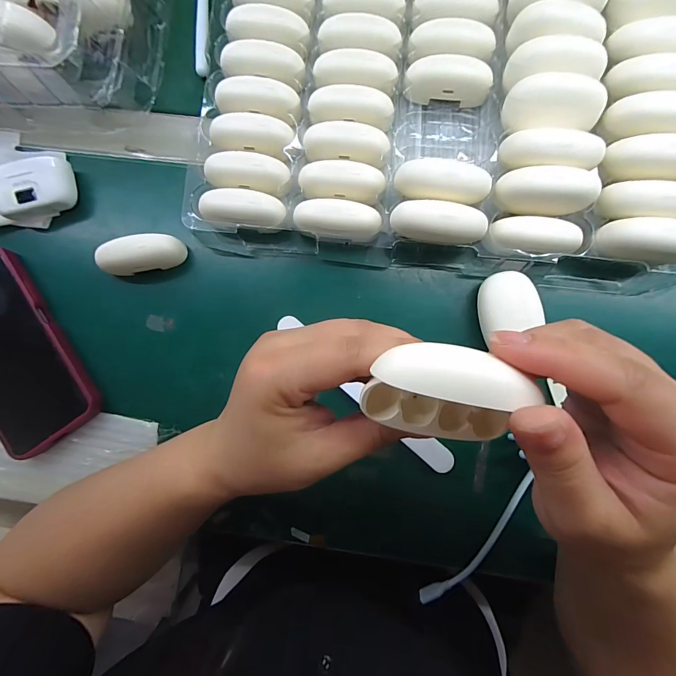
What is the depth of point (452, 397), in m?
0.121
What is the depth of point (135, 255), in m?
0.271
